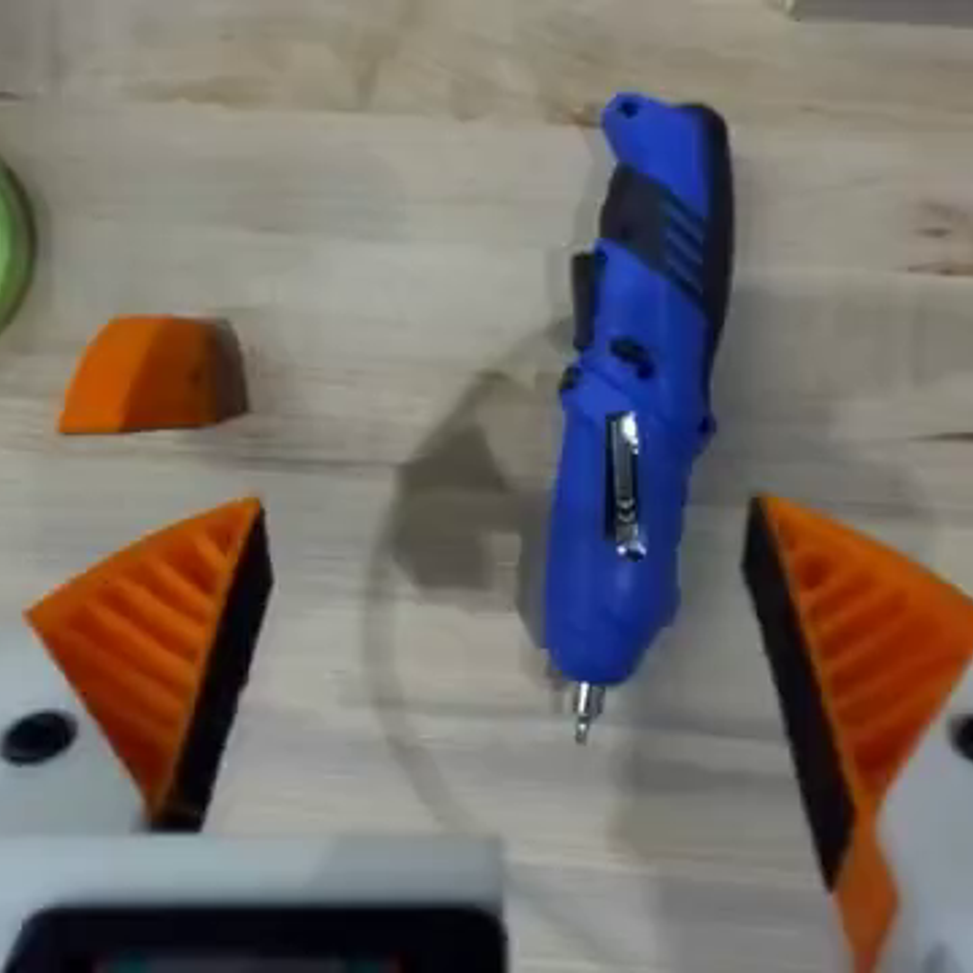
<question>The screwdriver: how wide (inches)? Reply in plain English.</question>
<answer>Roughly 2.0 inches.</answer>
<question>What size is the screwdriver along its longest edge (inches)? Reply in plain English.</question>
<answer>Best guess, 7.7 inches.</answer>
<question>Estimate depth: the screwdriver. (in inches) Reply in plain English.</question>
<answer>Maybe 12.9 inches.</answer>
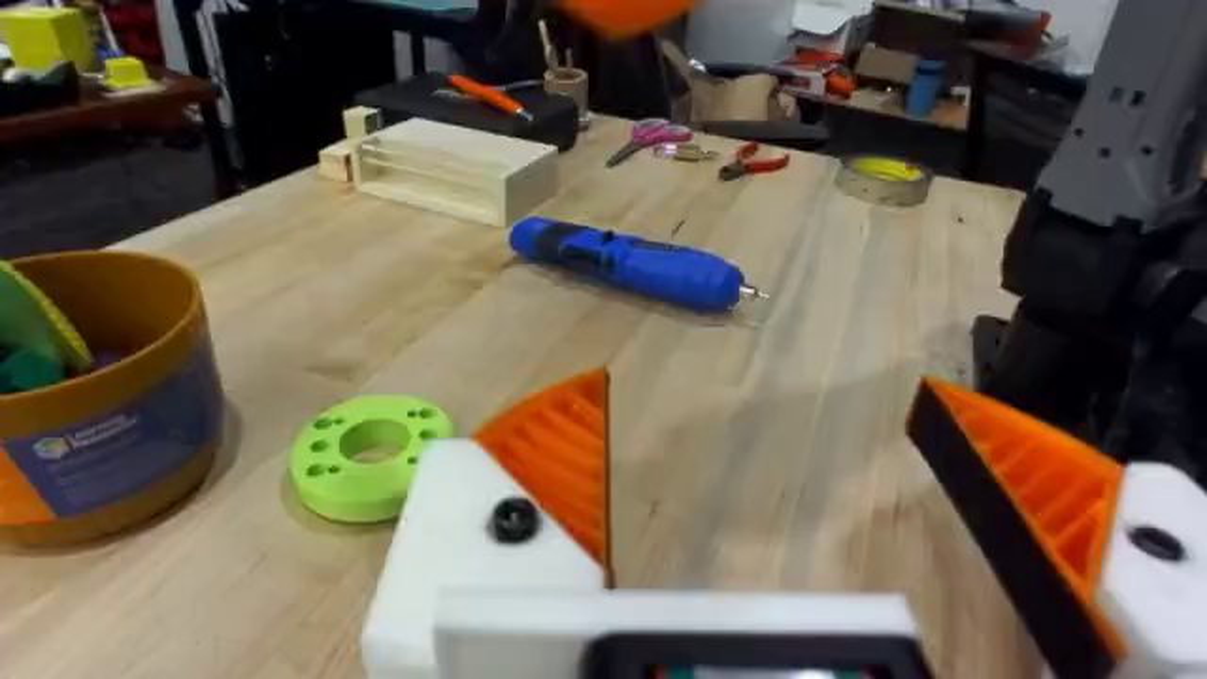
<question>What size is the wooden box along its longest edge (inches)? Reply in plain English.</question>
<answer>Best guess, 8.4 inches.</answer>
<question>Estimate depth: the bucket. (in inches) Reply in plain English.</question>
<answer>Maybe 11.6 inches.</answer>
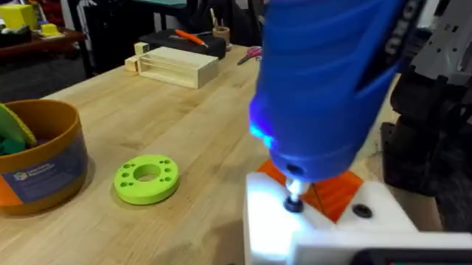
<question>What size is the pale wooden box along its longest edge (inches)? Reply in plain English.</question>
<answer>Best guess, 8.5 inches.</answer>
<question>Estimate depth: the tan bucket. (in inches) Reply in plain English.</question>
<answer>Maybe 11.9 inches.</answer>
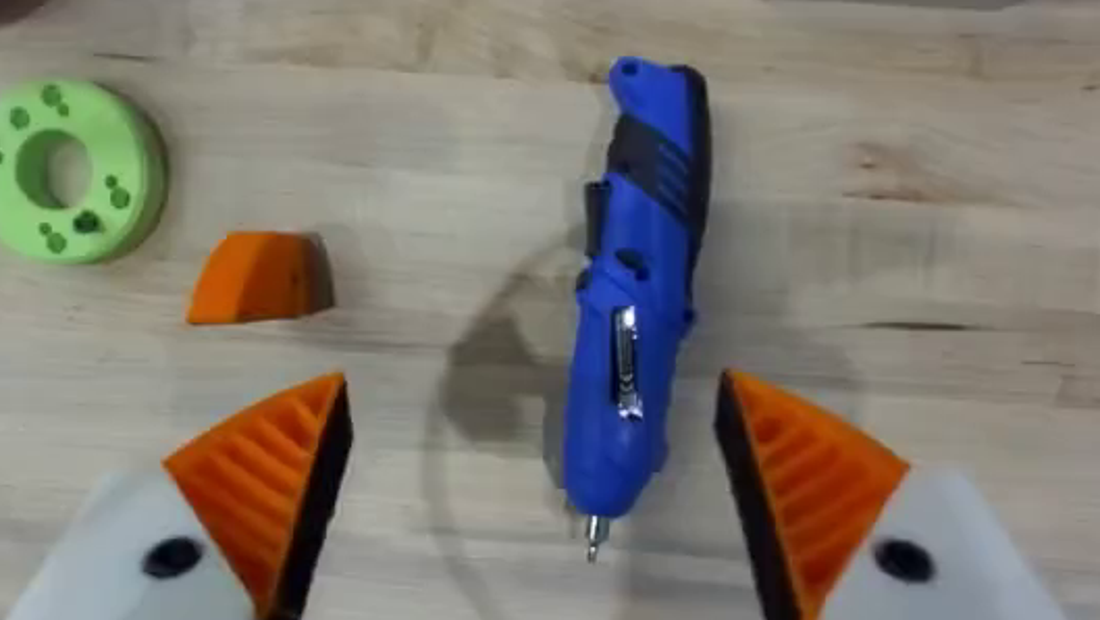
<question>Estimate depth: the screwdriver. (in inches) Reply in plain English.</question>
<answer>Maybe 12.8 inches.</answer>
